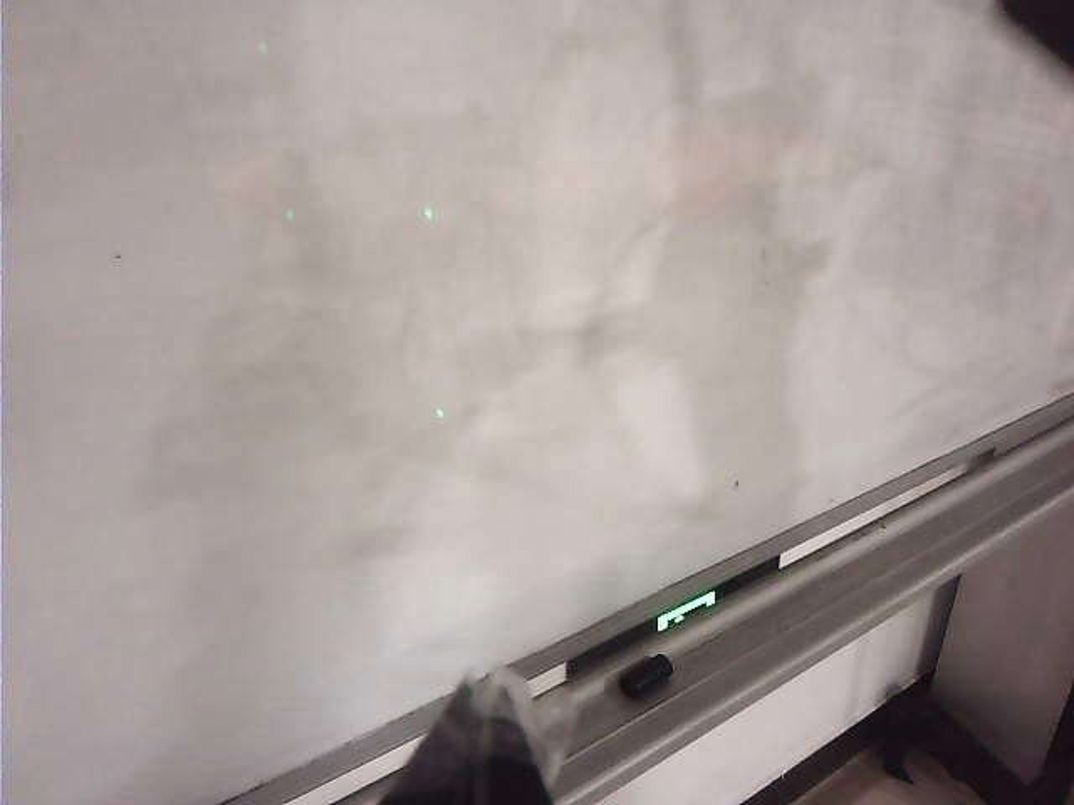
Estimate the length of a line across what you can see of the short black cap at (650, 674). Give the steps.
Physical size ~ 3.7 cm
Edge pixels: (620, 692), (671, 662)
Apparent size = sqrt((671 - 620)**2 + (692 - 662)**2) = 59 px
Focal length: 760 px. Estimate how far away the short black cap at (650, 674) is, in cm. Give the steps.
Distance from the camera = focal length * physical size / apparent size = 760 * 3.7 / 59 = 47.7 cm
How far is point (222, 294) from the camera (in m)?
0.269
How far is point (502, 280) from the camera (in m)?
0.331
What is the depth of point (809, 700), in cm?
133.5
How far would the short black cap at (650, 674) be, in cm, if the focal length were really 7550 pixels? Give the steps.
Distance from the camera = focal length * physical size / apparent size = 7550 * 3.7 / 59 = 473.5 cm
